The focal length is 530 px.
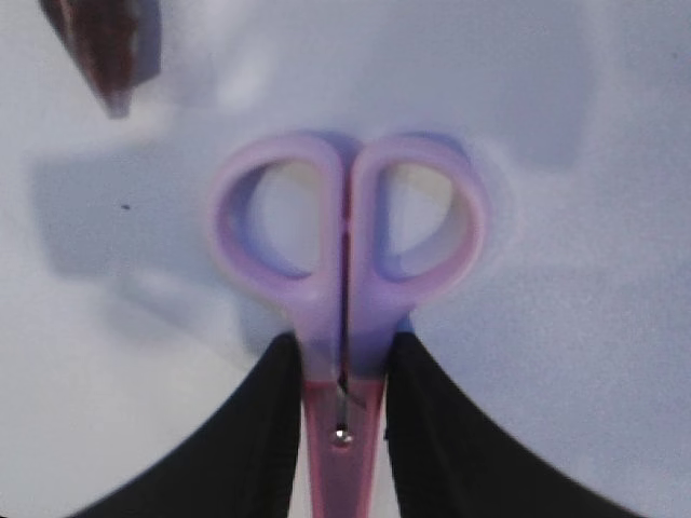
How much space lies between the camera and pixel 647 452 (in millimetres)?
131

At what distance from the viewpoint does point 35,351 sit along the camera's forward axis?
12.3cm

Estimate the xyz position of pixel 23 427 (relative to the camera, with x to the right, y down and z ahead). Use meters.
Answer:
(-0.082, 0.048, 0.135)

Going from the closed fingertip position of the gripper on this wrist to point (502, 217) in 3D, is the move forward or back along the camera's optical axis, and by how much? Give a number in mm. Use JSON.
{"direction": "back", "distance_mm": 19}

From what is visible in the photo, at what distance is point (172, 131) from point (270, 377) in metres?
0.05

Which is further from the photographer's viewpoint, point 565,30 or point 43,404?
point 43,404

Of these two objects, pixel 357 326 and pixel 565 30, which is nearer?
pixel 565 30

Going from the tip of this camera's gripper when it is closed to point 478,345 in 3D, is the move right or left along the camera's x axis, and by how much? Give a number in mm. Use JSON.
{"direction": "right", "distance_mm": 30}

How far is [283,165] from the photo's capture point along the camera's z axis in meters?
0.10

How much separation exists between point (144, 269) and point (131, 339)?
2.0 centimetres

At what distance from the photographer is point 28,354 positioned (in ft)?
0.41

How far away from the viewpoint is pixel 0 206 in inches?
4.15

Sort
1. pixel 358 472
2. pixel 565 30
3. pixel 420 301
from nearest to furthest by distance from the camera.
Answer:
pixel 565 30 < pixel 420 301 < pixel 358 472

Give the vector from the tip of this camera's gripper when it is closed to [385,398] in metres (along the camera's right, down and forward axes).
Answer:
(0.010, 0.012, 0.002)

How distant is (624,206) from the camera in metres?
0.10

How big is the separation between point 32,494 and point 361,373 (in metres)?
0.10

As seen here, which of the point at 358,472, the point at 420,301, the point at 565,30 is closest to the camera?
the point at 565,30

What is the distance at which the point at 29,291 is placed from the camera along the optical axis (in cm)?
11.5

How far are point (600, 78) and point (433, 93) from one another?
0.091ft

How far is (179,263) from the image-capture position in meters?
0.11

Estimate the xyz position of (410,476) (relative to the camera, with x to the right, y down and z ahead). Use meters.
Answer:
(0.011, 0.043, 0.096)

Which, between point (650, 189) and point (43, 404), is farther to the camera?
point (43, 404)

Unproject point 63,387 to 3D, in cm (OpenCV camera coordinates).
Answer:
(-6.8, 3.6, 12.8)

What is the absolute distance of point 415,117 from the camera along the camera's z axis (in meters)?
0.09

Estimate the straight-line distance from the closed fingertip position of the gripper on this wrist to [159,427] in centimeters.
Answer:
5.2

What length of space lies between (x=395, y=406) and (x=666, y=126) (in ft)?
0.24

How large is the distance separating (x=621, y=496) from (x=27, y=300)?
15.2cm
